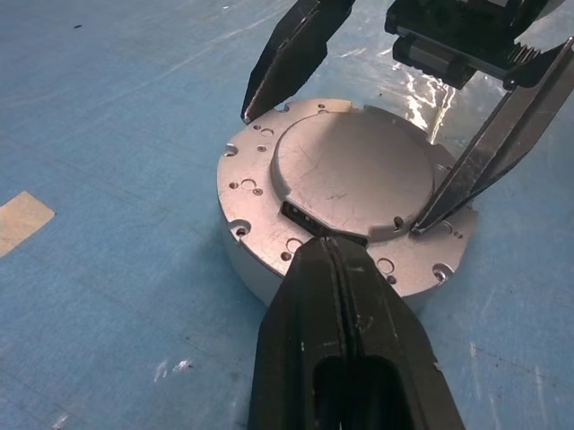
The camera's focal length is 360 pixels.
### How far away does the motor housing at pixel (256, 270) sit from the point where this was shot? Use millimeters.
About 108 millimeters.

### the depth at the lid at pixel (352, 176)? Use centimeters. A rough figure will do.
Roughly 12 centimeters.

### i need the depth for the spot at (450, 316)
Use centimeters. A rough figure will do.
14 centimeters.

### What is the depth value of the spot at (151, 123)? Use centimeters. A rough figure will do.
Its depth is about 20 centimeters.

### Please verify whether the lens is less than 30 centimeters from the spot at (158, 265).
yes

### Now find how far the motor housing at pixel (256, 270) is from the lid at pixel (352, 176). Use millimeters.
44 millimeters

